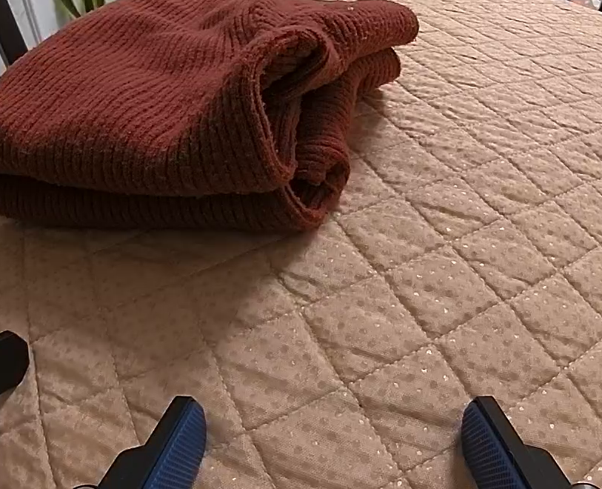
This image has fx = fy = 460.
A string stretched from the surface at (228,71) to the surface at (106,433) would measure 109 mm.
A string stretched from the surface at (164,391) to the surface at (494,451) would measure 90 mm.
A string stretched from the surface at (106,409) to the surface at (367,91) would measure 195 mm.
